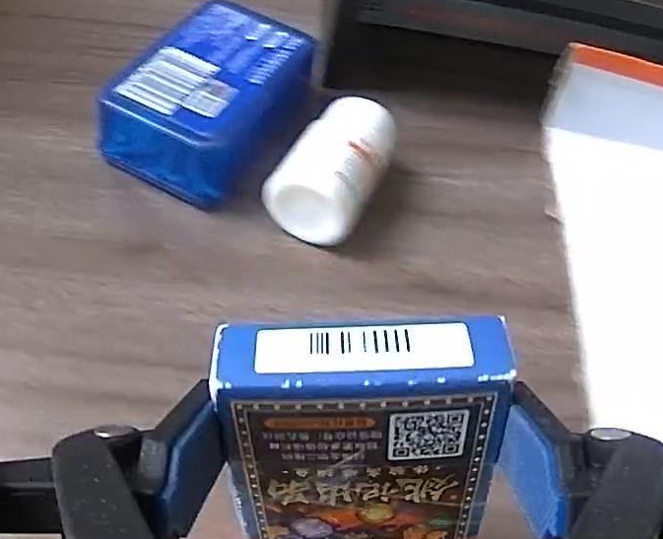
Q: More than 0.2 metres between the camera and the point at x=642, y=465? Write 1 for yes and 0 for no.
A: 0
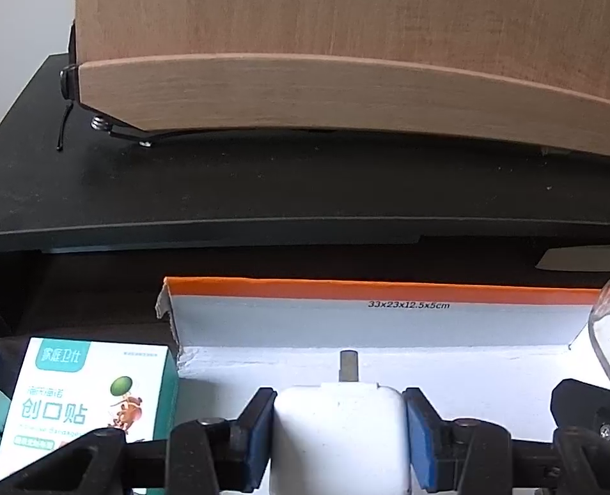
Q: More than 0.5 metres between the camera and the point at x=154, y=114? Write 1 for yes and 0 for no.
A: 0
